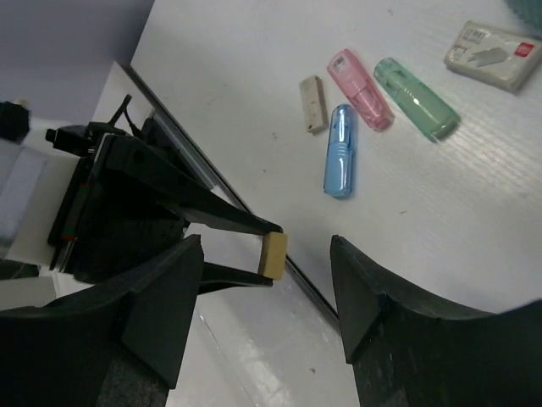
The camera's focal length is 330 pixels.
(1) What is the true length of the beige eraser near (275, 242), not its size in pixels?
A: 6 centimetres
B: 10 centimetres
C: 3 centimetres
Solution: C: 3 centimetres
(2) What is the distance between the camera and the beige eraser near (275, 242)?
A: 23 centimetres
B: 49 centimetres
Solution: A: 23 centimetres
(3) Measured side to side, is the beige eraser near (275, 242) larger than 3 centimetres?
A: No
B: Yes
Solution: A: No
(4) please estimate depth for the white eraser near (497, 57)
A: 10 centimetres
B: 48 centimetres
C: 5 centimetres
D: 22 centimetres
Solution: D: 22 centimetres
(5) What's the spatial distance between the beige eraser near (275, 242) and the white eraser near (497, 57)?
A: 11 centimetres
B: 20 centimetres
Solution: B: 20 centimetres
